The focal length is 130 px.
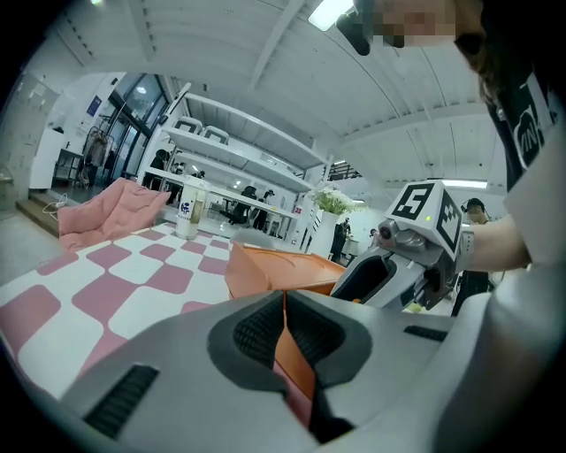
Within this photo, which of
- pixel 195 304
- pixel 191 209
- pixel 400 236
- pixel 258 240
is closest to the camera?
pixel 400 236

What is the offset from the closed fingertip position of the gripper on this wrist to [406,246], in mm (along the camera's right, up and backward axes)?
(132, 30, -9)

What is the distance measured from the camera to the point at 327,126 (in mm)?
2177

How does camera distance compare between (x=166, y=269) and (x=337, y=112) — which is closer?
(x=166, y=269)

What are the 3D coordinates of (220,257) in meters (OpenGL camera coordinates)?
(-0.177, -0.087, -0.353)

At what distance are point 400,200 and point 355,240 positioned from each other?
5564mm

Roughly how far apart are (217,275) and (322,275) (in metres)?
0.214

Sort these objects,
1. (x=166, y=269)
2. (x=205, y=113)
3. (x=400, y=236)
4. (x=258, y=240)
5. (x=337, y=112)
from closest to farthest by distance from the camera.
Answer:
(x=400, y=236)
(x=166, y=269)
(x=258, y=240)
(x=205, y=113)
(x=337, y=112)

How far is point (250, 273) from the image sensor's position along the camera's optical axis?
6.87 inches

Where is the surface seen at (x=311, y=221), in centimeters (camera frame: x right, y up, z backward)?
(43.3, 7.0, -198.9)

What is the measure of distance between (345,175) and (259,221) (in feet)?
12.797

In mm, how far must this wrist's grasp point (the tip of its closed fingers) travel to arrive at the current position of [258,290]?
62

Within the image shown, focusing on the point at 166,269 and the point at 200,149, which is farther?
the point at 200,149

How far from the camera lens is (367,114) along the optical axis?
1533 mm

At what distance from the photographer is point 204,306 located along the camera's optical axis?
0.157m

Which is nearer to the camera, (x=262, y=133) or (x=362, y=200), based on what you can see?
(x=262, y=133)

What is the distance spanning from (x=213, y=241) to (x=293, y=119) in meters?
2.485

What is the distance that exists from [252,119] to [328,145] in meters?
1.718

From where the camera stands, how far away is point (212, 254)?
35.2cm

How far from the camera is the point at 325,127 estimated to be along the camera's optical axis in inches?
85.47

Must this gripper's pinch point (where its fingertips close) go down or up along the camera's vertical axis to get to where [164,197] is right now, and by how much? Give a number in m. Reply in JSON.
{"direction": "up", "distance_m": 0.291}

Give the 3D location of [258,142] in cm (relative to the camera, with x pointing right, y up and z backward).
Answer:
(-34.8, 118.9, -170.2)

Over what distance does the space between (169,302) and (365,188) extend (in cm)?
535.5

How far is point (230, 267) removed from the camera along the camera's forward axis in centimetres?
23.8

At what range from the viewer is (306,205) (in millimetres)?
2056

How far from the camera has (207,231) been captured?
3.996ft

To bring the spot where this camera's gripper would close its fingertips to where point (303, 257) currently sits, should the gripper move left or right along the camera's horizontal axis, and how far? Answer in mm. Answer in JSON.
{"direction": "right", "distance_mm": 48}
